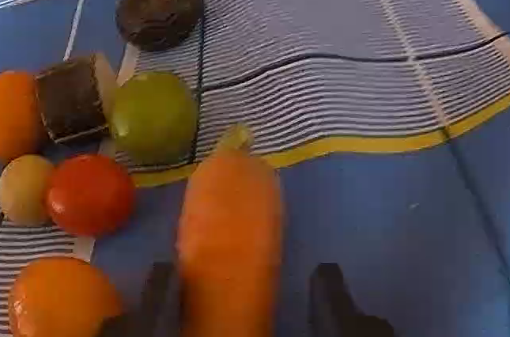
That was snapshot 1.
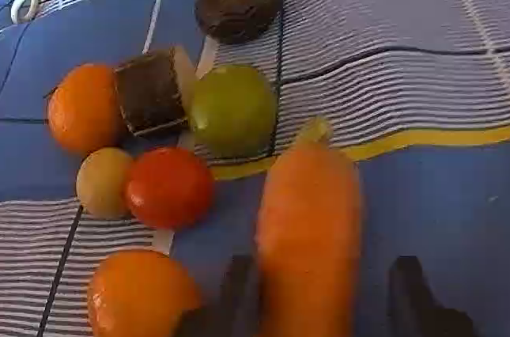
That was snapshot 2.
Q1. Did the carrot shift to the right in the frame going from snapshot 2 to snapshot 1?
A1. no

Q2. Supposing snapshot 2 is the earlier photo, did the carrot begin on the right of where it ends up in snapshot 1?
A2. yes

